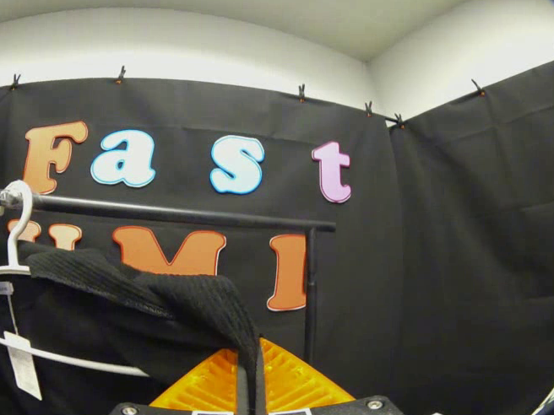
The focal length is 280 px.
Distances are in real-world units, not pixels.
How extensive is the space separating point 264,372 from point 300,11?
8.915ft

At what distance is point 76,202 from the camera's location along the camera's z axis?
0.228 m

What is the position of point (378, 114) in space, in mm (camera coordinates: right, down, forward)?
(664, -666, 1540)

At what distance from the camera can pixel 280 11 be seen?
1.801 meters

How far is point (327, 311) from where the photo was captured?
3.408ft

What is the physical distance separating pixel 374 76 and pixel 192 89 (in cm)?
219.8

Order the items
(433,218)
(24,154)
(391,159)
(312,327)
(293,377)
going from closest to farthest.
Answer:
1. (293,377)
2. (312,327)
3. (24,154)
4. (433,218)
5. (391,159)

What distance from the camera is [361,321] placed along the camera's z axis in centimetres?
109.7

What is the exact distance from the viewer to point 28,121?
74.3 centimetres

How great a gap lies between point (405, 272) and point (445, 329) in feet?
1.397

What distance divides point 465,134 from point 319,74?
52.08 inches

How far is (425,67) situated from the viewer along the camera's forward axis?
5.986 feet

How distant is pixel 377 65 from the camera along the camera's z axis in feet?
7.910

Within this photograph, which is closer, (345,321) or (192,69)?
(345,321)

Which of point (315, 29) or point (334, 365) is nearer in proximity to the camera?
point (334, 365)

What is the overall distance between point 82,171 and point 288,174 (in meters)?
0.842

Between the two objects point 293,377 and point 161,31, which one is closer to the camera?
point 293,377

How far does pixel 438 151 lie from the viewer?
122.1 centimetres

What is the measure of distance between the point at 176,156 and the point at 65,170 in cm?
45.8

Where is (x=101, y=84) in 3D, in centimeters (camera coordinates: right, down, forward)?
(-79.0, -66.3, 93.1)

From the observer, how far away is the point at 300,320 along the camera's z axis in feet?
3.215

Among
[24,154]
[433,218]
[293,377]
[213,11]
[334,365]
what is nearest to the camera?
[293,377]

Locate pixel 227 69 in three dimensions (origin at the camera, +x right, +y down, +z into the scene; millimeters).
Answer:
(-294, -1026, 1527)
